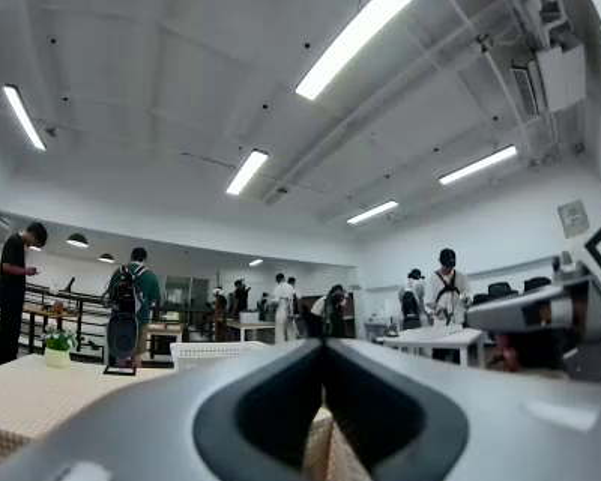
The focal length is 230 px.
Operator: How far from the camera would you say the spot at (197, 56) is? [m] Number only.
Robot: 1.99
Operator: Need to know the nearer one: the spot at (215, 217) or the spot at (242, 124).
Robot: spot at (242, 124)
Operator: Find the depth of the spot at (164, 33). [m] Number only.
Robot: 1.66
